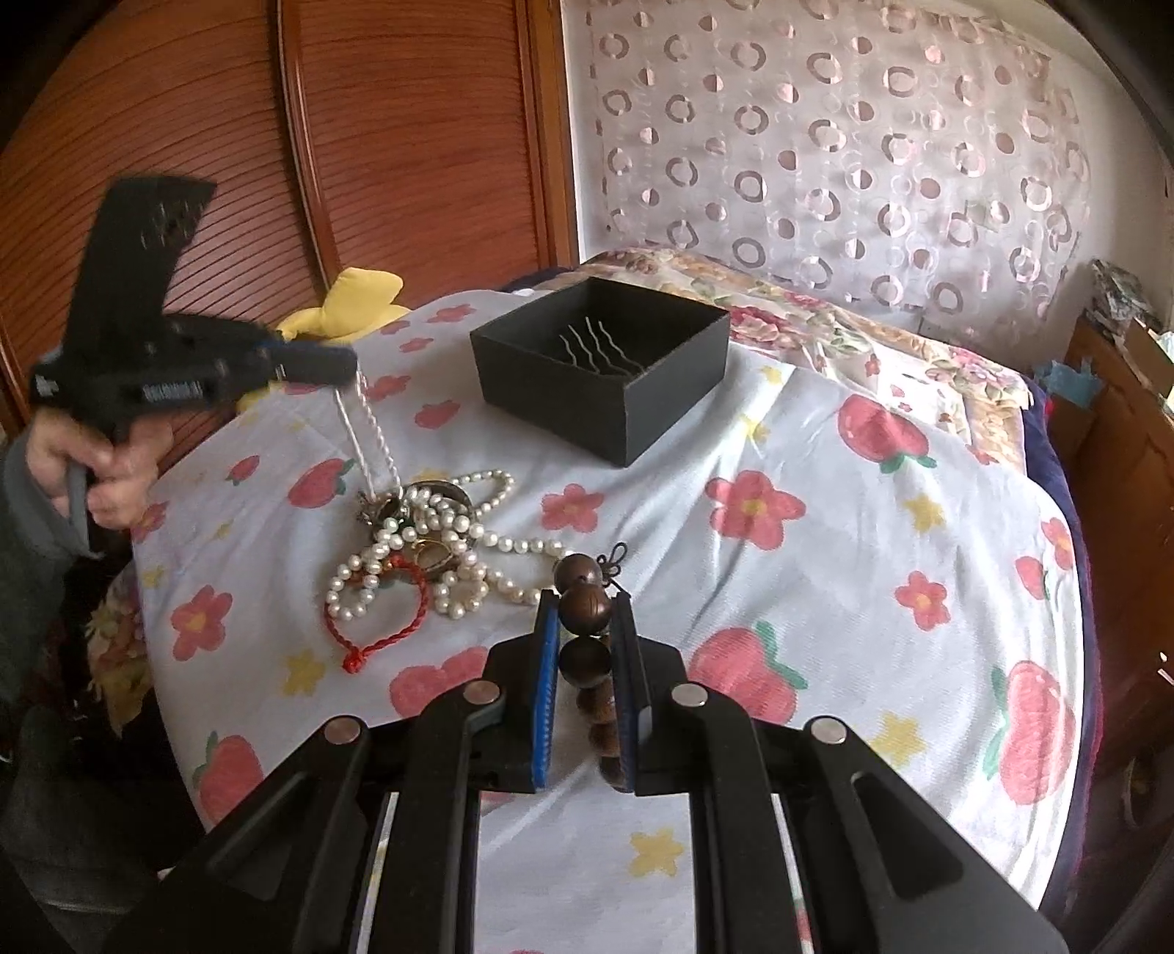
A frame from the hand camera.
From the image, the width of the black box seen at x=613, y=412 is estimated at 16.1 centimeters.
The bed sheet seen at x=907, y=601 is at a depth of 18.0 centimeters.
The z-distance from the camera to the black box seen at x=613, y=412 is 23.7 centimeters.
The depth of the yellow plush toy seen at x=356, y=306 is 64.5 centimeters.
